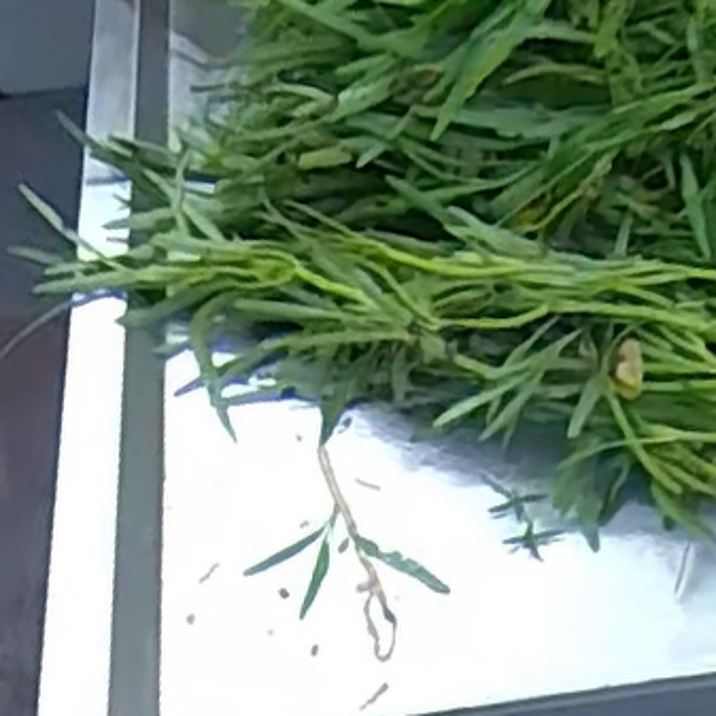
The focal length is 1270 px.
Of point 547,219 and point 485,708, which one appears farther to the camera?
point 547,219

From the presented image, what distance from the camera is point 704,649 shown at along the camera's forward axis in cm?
55.7

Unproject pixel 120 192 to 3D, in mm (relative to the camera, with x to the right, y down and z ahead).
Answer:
(-140, -98, 758)

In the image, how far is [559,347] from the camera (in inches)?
23.50

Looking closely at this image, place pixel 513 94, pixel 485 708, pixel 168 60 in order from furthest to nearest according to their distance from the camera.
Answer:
pixel 168 60, pixel 513 94, pixel 485 708

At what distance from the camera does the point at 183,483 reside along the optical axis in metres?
0.65

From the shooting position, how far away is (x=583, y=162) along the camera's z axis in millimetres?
583

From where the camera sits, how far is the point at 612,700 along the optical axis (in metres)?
0.56

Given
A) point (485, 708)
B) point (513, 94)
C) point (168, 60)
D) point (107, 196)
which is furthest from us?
point (168, 60)

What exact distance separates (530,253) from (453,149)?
0.252 ft

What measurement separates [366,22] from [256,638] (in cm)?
30.9

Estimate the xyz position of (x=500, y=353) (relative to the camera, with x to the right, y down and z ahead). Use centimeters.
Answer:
(6.9, -0.2, 61.3)

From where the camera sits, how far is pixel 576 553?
23.65 inches

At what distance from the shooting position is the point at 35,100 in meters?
2.03

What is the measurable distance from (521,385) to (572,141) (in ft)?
0.39

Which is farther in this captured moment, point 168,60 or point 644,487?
point 168,60

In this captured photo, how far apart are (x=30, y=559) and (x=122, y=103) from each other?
0.81 metres

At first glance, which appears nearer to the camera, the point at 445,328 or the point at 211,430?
the point at 445,328

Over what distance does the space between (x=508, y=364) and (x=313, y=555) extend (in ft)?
0.43

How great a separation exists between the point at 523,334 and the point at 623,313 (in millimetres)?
47

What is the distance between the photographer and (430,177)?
0.65m

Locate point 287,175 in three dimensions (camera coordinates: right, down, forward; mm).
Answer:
(-37, -98, 681)

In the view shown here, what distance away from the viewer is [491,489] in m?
0.63
